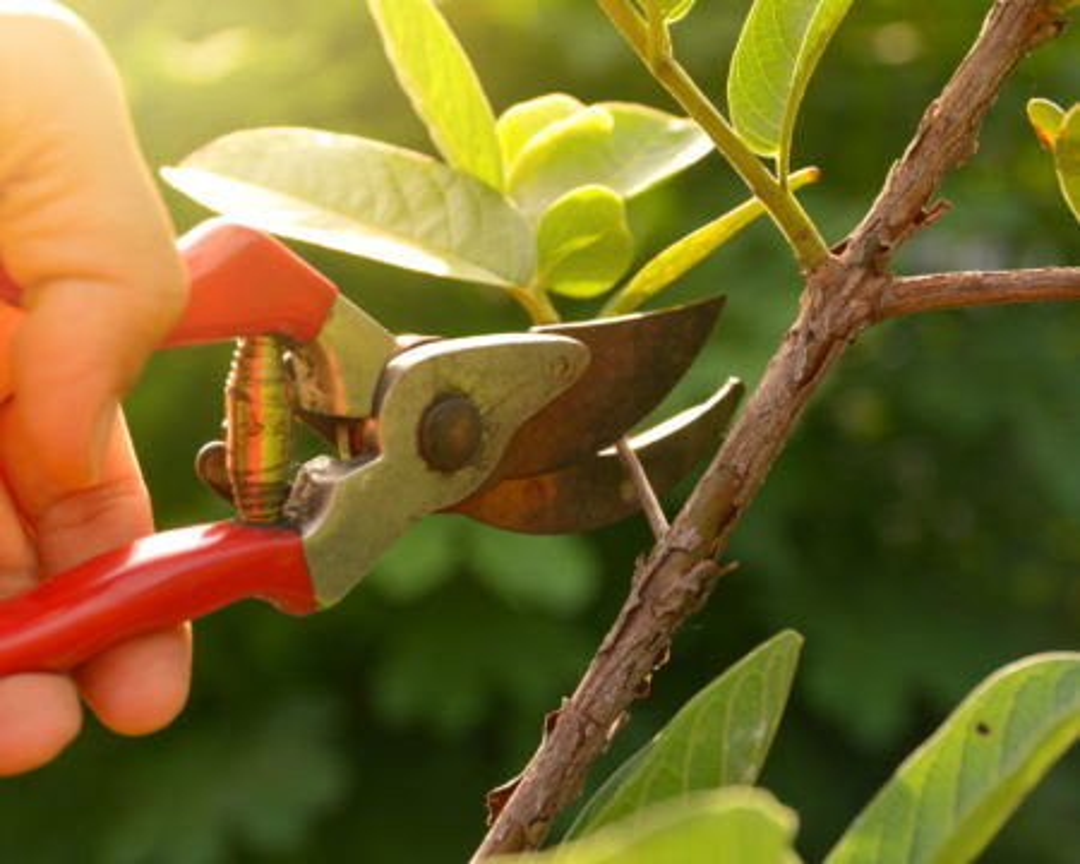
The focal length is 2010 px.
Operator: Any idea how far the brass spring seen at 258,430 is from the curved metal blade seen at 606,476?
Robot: About 7.4 centimetres
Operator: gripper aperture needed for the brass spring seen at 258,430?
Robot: About 1.1 centimetres
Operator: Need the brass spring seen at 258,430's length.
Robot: About 3.3 centimetres
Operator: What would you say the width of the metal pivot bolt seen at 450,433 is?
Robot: About 1.4 centimetres
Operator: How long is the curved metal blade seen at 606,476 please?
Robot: About 6.1 centimetres
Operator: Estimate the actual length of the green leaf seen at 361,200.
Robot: About 6.7 centimetres
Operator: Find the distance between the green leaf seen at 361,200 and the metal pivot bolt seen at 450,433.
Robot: About 4.4 centimetres
